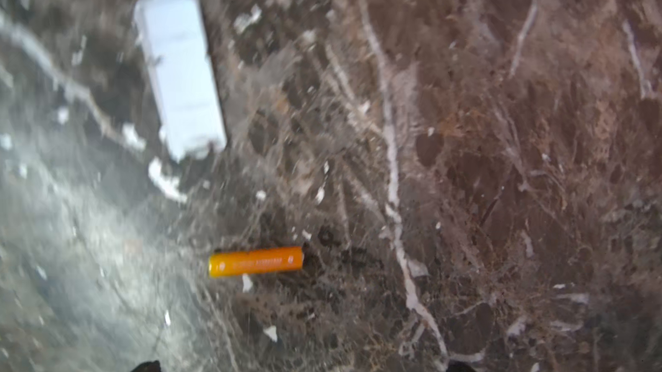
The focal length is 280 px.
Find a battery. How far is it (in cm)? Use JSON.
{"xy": [255, 260], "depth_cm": 13.2}
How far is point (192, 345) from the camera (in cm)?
13.9
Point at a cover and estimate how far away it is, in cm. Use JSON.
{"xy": [182, 71], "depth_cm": 12.2}
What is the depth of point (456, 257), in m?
0.15
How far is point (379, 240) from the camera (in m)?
0.15
